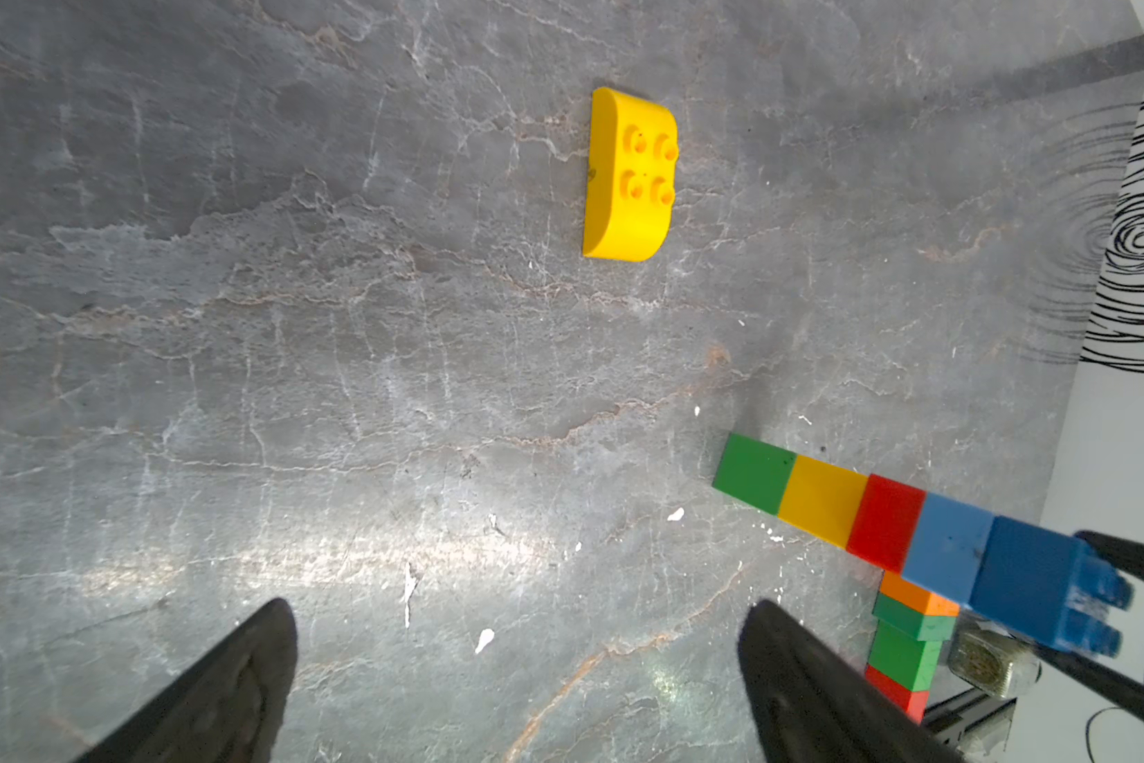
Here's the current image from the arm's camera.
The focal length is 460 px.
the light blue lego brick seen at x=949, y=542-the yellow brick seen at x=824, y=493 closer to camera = light blue lego brick
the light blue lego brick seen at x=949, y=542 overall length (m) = 0.032
